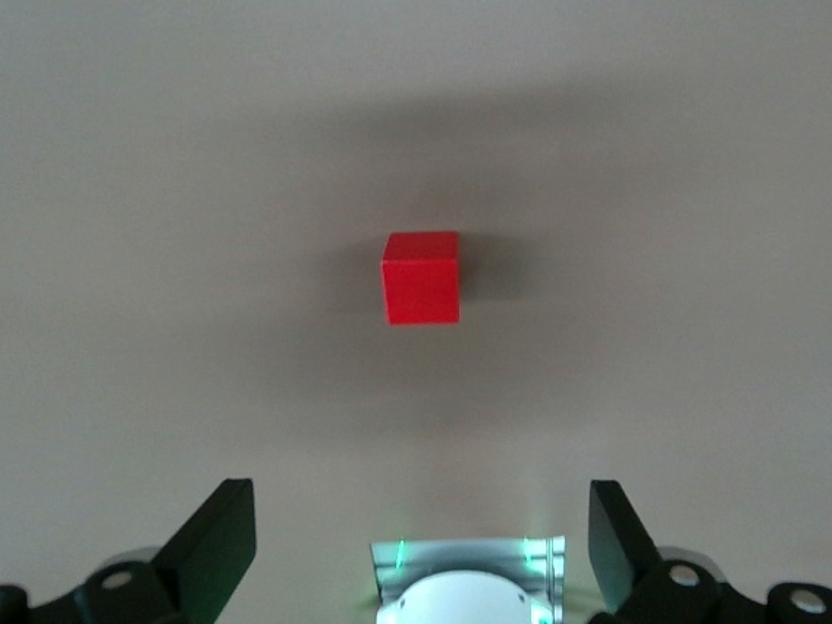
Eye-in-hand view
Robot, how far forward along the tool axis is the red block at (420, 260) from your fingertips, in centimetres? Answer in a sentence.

The forward offset of the red block at (420, 260) from the gripper's fingertips along the gripper's axis is 21.5 cm.

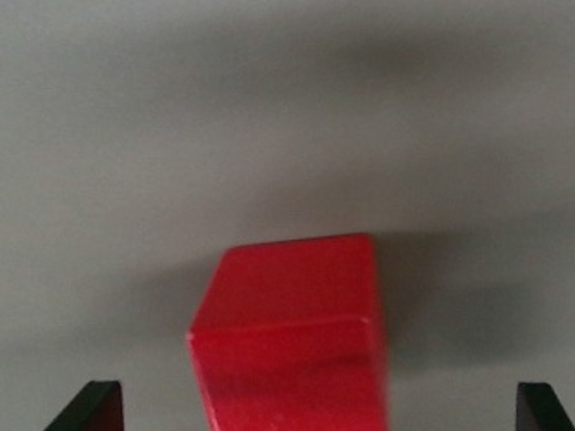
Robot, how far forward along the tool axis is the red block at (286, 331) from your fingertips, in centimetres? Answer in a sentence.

The forward offset of the red block at (286, 331) from the gripper's fingertips along the gripper's axis is 2.0 cm.

